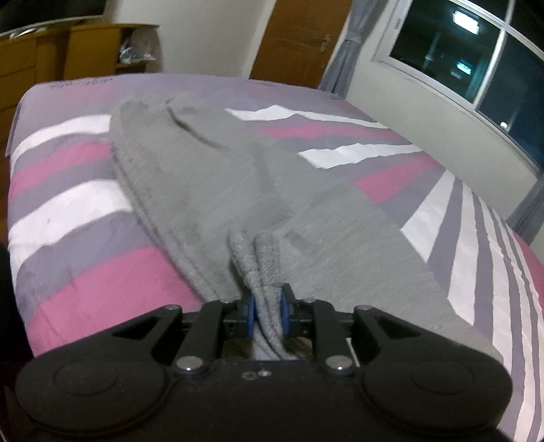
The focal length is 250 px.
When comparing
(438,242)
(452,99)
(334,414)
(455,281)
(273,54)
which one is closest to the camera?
(334,414)

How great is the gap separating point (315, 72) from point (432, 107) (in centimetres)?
97.4

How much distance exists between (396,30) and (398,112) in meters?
0.714

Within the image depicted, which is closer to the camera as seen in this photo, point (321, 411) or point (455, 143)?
point (321, 411)

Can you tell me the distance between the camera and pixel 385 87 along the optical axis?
62.65 inches

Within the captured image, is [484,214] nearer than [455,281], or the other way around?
[455,281]

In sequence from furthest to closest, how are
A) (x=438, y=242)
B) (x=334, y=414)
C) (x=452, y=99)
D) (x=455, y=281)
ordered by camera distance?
(x=452, y=99) → (x=438, y=242) → (x=455, y=281) → (x=334, y=414)

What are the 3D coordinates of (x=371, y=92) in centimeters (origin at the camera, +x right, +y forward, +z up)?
(82.9, 168.3, 109.0)

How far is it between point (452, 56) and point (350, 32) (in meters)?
0.863

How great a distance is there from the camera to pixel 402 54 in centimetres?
146.0

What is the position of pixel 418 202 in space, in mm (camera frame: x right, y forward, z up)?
(296, 432, 54)

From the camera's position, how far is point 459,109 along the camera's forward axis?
1.324m

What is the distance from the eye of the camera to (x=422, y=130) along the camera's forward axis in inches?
62.58

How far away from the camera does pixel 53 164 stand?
0.189 metres

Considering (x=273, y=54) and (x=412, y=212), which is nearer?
(x=412, y=212)

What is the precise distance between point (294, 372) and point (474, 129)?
2.146 m

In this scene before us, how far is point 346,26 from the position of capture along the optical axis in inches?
55.21

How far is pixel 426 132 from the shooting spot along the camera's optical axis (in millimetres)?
1574

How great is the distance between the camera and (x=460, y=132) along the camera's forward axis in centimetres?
139.5

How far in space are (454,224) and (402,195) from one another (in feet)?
0.546

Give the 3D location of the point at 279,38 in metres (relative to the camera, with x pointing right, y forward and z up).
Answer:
(0.105, 1.683, 1.605)

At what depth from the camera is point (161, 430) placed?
33mm

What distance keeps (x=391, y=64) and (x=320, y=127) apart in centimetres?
165.0
